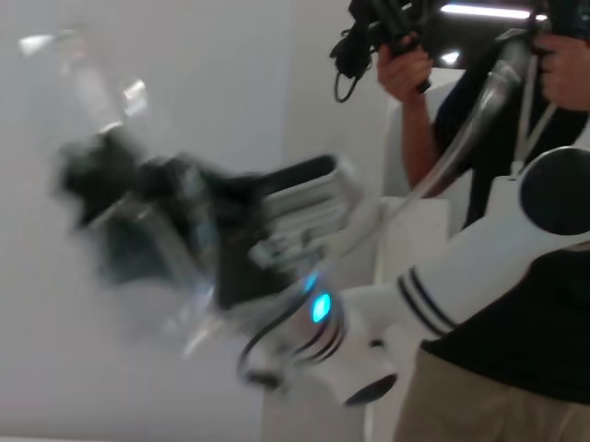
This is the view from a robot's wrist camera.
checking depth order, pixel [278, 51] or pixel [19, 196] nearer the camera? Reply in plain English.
pixel [19, 196]
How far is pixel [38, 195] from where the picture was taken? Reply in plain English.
Somewhere near 65.7 cm.
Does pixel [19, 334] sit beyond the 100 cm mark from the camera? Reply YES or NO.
NO
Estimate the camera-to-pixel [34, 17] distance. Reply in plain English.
The depth is 65.5 cm.
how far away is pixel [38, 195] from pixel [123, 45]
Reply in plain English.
Around 20.6 cm.
